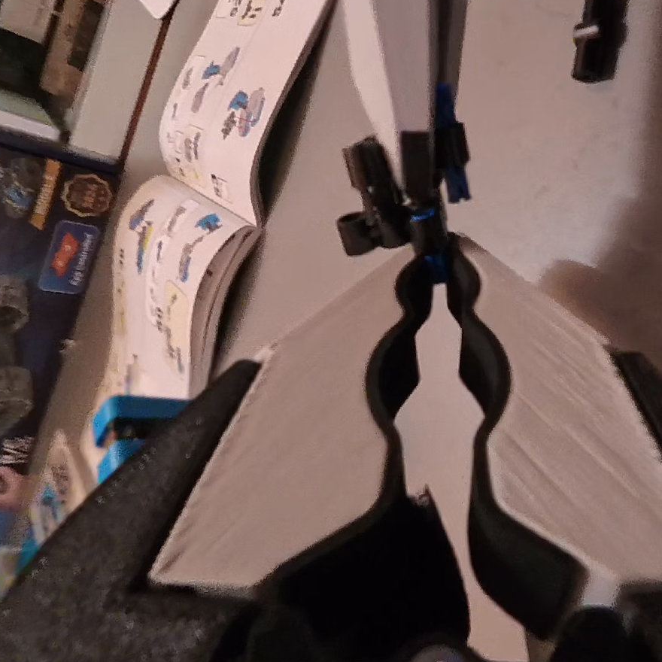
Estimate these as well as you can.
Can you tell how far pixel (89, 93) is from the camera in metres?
0.587
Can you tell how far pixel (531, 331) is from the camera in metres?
0.095
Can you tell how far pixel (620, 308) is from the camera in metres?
0.135
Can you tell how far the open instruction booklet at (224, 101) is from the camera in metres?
0.308
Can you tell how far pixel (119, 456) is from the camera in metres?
0.180
